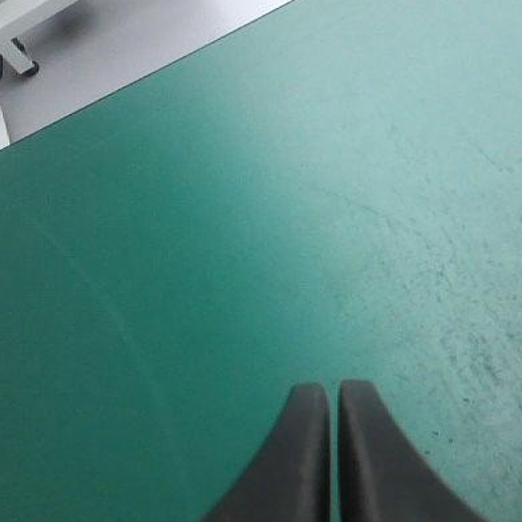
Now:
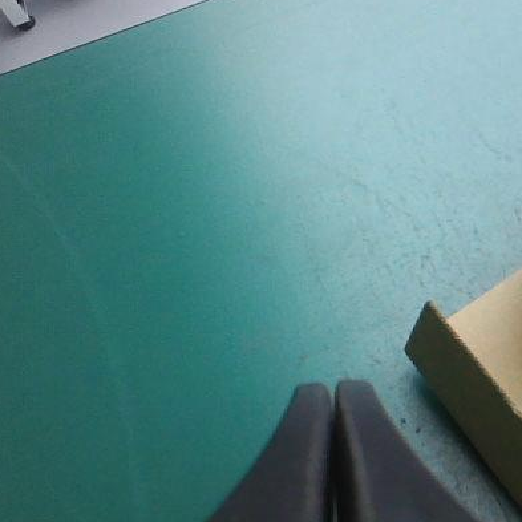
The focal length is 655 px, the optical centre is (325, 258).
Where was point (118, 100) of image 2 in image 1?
[133, 151]
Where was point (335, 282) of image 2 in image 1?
[356, 306]
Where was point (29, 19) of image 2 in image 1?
[33, 65]
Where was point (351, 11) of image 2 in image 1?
[343, 41]
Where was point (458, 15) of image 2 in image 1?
[447, 33]
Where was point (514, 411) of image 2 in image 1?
moved
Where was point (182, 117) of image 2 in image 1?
[194, 161]
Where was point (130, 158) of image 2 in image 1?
[150, 206]
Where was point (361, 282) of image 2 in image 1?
[381, 303]
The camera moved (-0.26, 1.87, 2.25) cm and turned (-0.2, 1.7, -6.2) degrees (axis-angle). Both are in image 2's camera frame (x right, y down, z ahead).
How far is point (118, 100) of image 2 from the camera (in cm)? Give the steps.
Match in image 1: (133, 151)
Lens distortion: small
Without the rotation = (133, 151) rotated by (0.2, -1.7, 6.2) degrees = (125, 126)
Disparity in y = 126 - 100 = 26 px
Pixels from centre = 126 - 258 = -132 px
Depth = (focal length × move down - pixels from centre × move ahead) / disparity = (655 × 1.87 - (-132) × 2.25) / 26 = (1224.85 - (-297)) / 26 = 1521.85 / 26 = 58.5 cm
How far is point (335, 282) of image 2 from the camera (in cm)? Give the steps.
Match in image 1: (356, 306)
Lens distortion: small
Without the rotation = (356, 306) rotated by (0.2, -1.7, 6.2) degrees = (331, 306)
Disparity in y = 306 - 282 = 24 px
Pixels from centre = 306 - 258 = 48 px
Depth = (focal length × move down - pixels from centre × move ahead) / disparity = (655 × 1.87 - 48 × 2.25) / 24 = (1224.85 - 108) / 24 = 1116.85 / 24 = 46.5 cm
